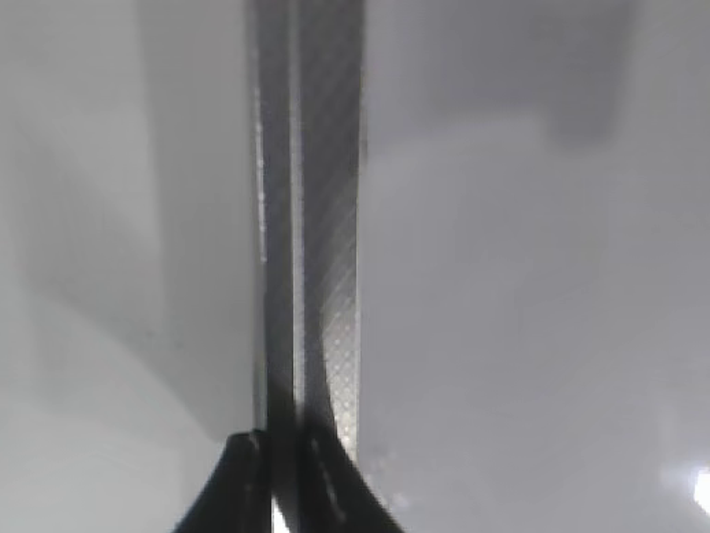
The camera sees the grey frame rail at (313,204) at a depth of 10.3 centimetres.
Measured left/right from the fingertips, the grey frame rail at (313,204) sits 0.4 centimetres to the right.
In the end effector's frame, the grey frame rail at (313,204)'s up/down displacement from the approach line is 5.4 centimetres up.
